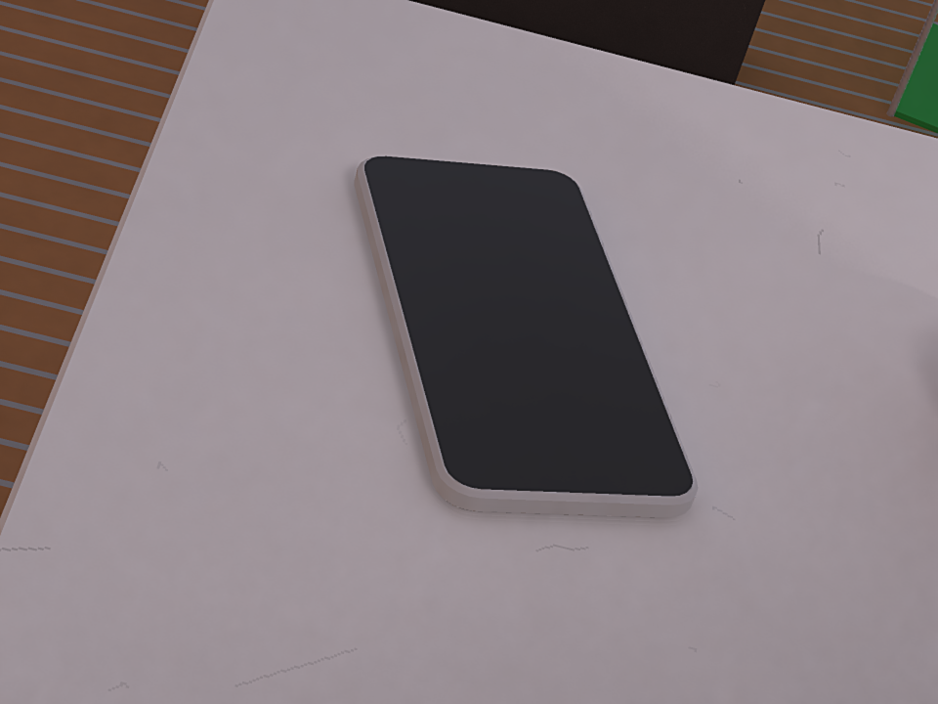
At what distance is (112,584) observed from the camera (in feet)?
1.79

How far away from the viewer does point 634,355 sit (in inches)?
25.92

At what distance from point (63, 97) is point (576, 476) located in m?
1.66

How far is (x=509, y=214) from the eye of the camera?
701mm

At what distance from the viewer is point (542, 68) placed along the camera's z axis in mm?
795

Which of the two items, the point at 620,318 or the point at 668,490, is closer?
the point at 668,490

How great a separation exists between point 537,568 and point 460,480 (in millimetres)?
32

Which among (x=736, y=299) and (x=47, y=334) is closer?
(x=736, y=299)

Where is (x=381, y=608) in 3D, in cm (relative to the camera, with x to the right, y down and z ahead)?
(-2.3, 6.6, 56.2)

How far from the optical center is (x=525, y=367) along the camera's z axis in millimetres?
641

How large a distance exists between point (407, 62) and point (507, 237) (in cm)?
11.3

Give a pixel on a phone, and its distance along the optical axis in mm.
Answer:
(519, 343), 649 mm

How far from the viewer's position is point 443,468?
23.54 inches

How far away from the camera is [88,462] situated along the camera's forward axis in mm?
578

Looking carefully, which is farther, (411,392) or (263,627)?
(411,392)

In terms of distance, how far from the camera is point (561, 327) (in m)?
0.66

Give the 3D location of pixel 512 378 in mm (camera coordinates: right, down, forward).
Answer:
(13, 8, 635)

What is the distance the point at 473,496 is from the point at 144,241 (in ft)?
0.46
